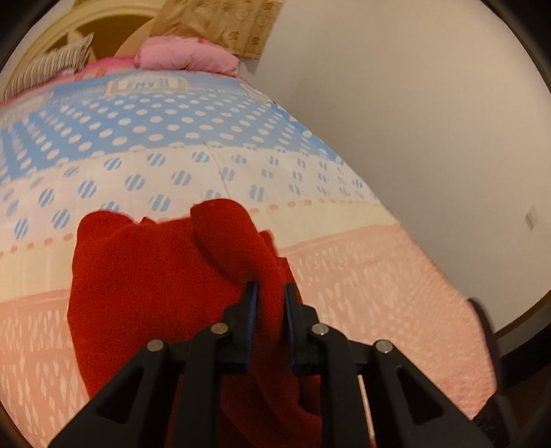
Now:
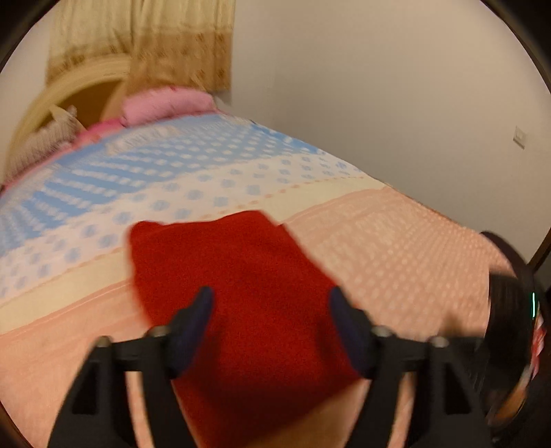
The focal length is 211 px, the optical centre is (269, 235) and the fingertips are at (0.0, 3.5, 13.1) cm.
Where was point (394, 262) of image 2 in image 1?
[392, 331]
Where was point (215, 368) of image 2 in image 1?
out of view
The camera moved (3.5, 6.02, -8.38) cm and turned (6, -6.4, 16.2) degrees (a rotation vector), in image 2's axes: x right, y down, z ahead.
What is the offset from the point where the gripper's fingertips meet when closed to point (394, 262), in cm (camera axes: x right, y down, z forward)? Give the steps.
Match in image 1: (392, 331)
Lens distortion: too large to triangulate
Depth by eye ~ 29.3 cm
Right of the camera ~ 20.1 cm
Down from the camera ~ 4.2 cm
From the fingertips = (right, down, depth) - fingertips = (20.1, 4.2, 29.3) - (0.0, 3.5, 13.1) = (20.1, 0.7, 16.2) cm
Between the fingers? no
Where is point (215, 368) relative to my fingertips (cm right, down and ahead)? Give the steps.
Match in image 1: out of view, so can't triangulate
Depth by eye ~ 12.3 cm
Right of the camera ~ -3.8 cm
Down from the camera ~ 9.3 cm
From the fingertips = (right, down, depth) - fingertips = (-3.8, 9.3, 12.3) - (0.0, 3.5, 13.1) = (-3.8, 5.8, -0.8) cm
Between the fingers? no
